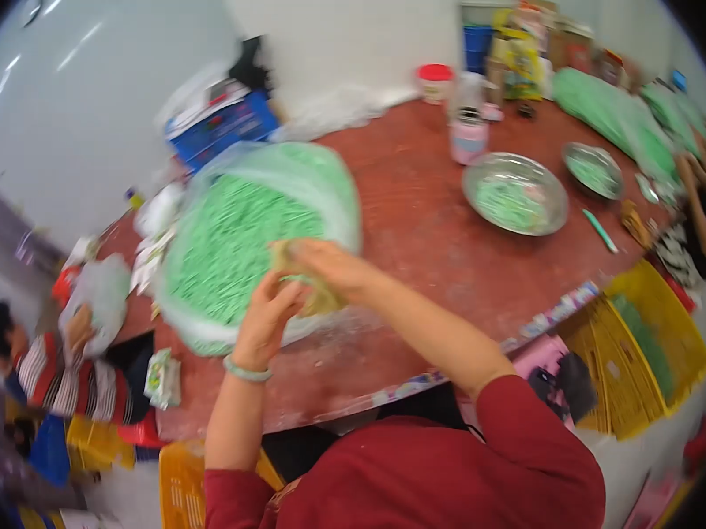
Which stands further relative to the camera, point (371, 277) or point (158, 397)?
point (158, 397)

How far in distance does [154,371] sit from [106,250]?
131.1cm

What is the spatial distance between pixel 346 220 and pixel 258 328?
339mm

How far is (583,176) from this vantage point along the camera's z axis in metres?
0.515

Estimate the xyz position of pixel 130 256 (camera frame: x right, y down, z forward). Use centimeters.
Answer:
(-131.7, -5.2, 120.1)

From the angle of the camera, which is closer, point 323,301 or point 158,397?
point 323,301

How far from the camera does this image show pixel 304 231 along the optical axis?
1.827ft

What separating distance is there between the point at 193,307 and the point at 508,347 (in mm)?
656

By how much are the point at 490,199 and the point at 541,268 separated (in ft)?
0.640

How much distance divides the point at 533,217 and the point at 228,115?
0.865 m

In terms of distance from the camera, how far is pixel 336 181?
2.182 feet

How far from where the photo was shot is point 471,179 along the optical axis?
1.752ft

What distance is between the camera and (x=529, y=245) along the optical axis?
1.625ft

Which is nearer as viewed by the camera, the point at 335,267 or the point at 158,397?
the point at 335,267

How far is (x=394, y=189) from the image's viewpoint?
2.146 ft

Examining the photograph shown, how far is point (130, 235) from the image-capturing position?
1.210 metres

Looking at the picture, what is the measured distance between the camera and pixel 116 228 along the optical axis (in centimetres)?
118.7

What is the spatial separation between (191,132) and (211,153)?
0.354 ft

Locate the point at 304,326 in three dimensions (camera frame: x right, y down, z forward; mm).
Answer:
(-90, 114, 486)

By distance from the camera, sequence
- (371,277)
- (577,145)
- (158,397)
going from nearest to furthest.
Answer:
(371,277) → (158,397) → (577,145)

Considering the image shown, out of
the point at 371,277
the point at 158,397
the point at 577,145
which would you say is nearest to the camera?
the point at 371,277

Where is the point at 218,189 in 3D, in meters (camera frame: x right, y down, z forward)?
(-0.377, -0.212, 0.673)

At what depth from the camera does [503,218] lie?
20.52 inches
